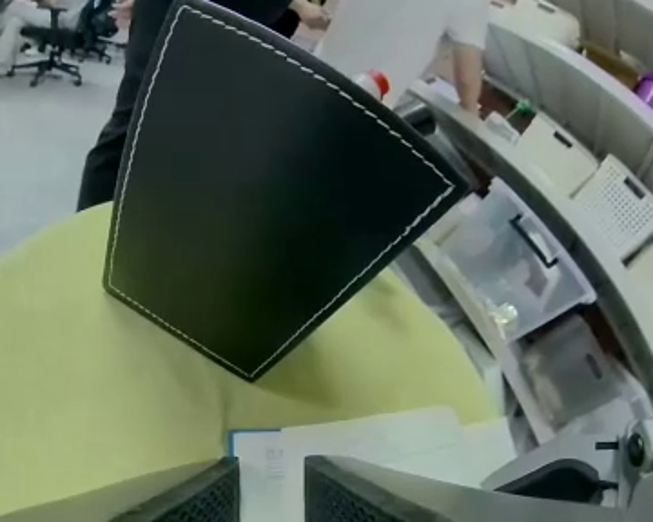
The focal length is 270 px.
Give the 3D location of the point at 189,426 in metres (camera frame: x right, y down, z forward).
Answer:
(-0.055, 0.067, 0.089)

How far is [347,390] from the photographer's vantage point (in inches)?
6.45

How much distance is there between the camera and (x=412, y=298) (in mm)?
351

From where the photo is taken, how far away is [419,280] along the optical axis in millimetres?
1067

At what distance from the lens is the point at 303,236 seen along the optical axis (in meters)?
0.083

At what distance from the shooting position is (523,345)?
82.3 cm

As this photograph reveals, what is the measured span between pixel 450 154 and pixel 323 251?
120.3 cm

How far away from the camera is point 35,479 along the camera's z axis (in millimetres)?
38

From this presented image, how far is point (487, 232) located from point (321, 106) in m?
0.935

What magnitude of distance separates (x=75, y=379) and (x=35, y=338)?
0.085 ft

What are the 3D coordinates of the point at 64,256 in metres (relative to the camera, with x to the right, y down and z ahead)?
(-0.128, -0.009, 0.100)

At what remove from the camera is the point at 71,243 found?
107 millimetres

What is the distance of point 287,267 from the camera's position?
0.089 meters

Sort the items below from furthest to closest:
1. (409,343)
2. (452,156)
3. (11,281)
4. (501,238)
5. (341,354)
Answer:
(452,156)
(501,238)
(409,343)
(341,354)
(11,281)

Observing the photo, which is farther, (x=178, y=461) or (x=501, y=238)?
(x=501, y=238)

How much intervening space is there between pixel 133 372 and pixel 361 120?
0.395ft

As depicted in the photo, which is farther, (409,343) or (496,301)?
(496,301)

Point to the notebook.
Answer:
(403, 444)
